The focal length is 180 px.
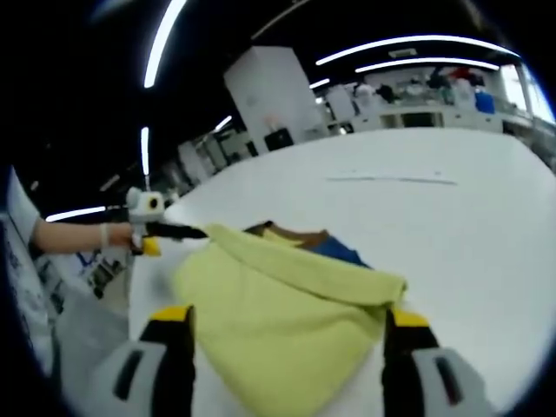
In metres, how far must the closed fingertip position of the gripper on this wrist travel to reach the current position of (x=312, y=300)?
0.047

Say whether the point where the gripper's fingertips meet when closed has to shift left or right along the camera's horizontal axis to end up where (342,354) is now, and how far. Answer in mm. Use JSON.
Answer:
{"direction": "right", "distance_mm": 32}

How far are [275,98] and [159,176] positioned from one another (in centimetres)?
441.7

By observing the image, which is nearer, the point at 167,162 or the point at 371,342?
the point at 371,342

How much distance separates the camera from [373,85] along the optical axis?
13.110 ft

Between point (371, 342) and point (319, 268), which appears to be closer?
point (371, 342)

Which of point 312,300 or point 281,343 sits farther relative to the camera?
point 312,300

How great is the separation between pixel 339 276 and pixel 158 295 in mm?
349

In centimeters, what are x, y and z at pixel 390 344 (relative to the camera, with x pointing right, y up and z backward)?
(5.2, -6.1, -6.6)

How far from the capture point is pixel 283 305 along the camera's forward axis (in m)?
0.178

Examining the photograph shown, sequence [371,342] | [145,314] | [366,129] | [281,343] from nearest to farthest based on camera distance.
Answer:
[371,342] < [281,343] < [145,314] < [366,129]

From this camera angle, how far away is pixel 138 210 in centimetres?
28.5

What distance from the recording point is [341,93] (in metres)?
1.827

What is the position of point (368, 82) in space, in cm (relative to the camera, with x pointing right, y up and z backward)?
(257.7, 444.1, -400.7)

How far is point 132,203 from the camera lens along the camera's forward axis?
0.279m

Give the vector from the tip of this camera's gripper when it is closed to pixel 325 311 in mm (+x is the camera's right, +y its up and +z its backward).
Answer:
(23, -23, -21)

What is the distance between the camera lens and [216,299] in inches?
8.69

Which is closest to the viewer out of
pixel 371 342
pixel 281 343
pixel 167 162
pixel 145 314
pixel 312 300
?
pixel 371 342

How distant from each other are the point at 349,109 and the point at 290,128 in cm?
101.5

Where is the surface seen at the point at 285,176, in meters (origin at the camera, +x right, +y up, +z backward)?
(-0.004, 0.159, -0.599)

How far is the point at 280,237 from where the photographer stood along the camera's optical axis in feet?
0.944

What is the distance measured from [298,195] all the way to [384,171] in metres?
0.209

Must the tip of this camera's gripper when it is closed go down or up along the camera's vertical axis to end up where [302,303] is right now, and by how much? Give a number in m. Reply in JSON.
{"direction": "down", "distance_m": 0.024}

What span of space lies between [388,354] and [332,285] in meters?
0.103

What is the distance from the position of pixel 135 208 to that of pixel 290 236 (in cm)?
32.6

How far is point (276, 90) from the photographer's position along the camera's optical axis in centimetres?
230.2

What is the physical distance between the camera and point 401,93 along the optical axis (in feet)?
11.494
